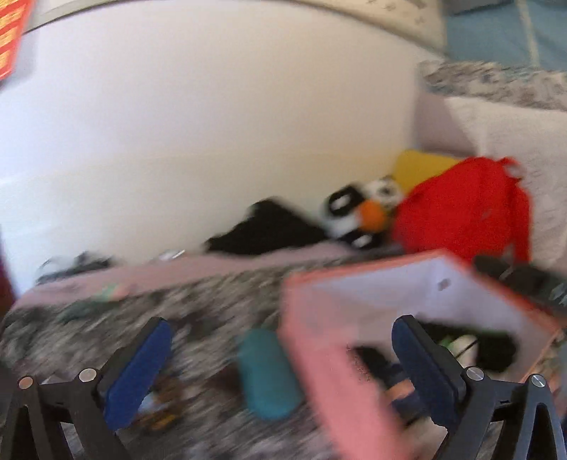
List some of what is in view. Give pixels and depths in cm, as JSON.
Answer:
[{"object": "teal cylinder", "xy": [268, 371], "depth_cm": 29.4}]

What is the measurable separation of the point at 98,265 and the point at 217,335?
1.698 feet

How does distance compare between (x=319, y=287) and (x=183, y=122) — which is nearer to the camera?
(x=319, y=287)

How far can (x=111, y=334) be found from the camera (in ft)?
1.149

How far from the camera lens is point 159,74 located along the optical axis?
0.508m

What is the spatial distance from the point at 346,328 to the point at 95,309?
0.542 meters

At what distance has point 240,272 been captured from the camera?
21.94 inches

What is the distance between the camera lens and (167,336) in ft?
0.324

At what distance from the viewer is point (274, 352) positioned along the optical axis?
0.324m

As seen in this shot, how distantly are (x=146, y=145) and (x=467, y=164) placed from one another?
983 mm

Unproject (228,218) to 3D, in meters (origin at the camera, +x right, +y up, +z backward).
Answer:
(-0.173, 0.065, -0.754)

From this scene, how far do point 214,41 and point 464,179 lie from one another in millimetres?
866

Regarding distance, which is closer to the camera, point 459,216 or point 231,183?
point 459,216

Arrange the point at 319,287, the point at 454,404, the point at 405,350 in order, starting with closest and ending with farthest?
the point at 454,404
the point at 405,350
the point at 319,287

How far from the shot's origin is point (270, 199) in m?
0.783

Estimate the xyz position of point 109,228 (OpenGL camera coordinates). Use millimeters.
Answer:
(-542, 32, -612)

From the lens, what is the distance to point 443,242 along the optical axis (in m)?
0.530

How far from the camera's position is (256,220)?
75.5 cm
